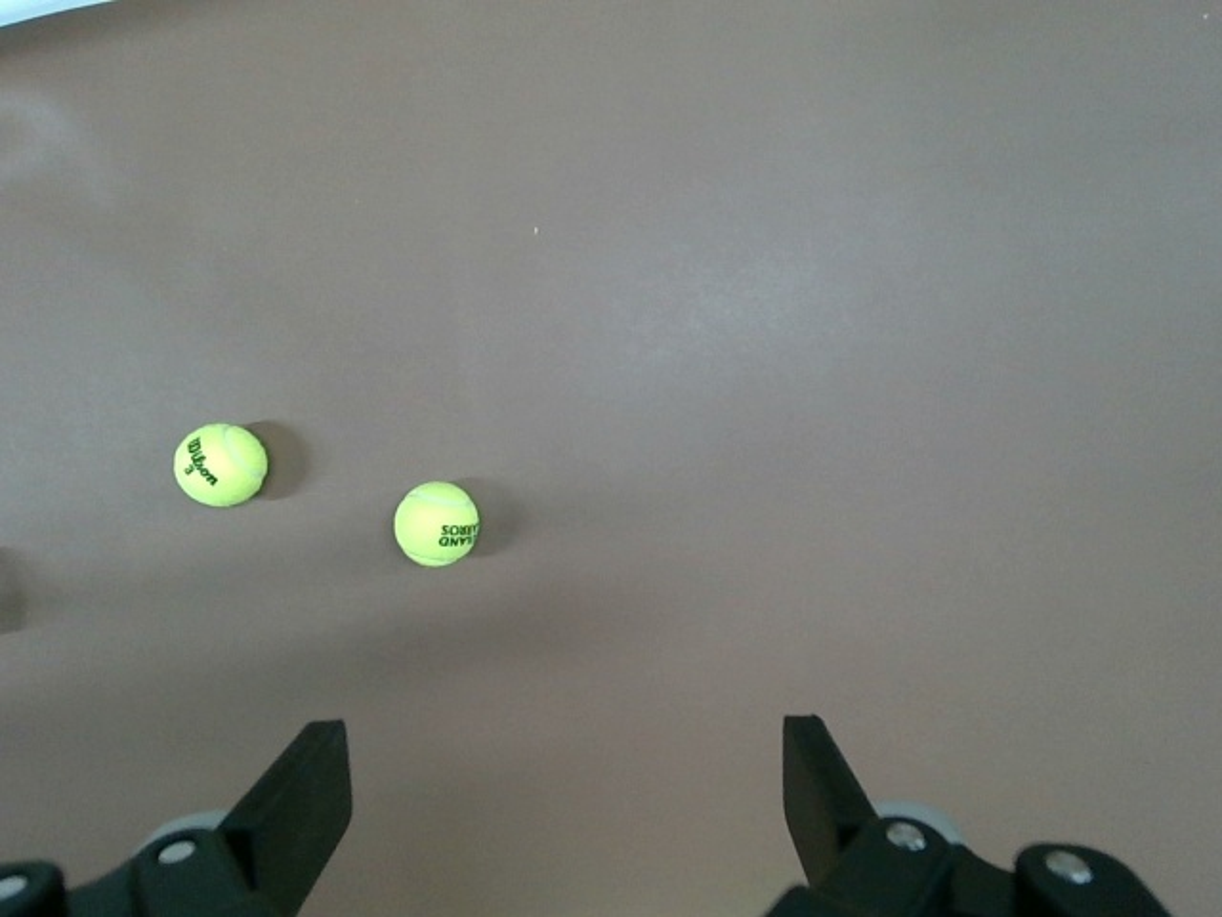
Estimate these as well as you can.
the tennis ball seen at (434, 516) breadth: 6.5 cm
